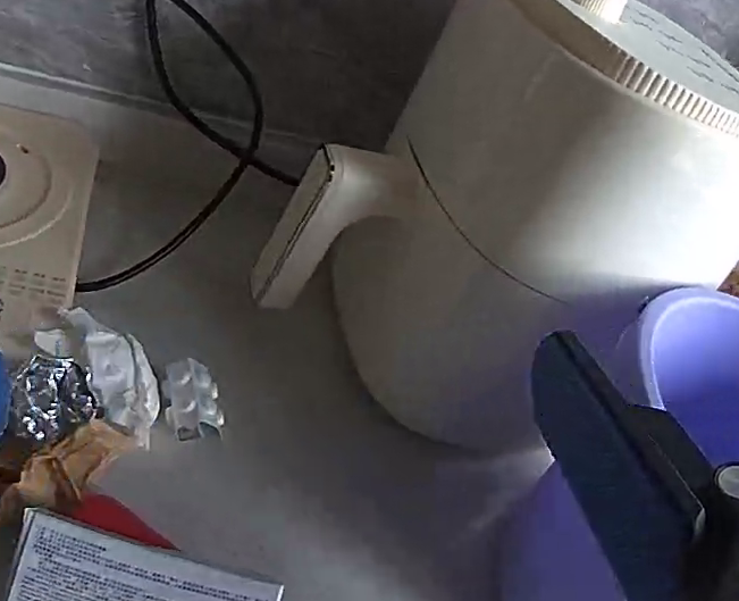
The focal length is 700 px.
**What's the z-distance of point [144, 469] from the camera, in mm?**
336 mm

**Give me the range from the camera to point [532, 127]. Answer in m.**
0.313 m

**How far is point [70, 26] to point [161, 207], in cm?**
14.5 cm

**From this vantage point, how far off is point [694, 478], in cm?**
8.4 cm

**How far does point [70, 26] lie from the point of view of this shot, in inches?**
16.6 in

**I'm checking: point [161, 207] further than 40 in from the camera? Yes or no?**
no

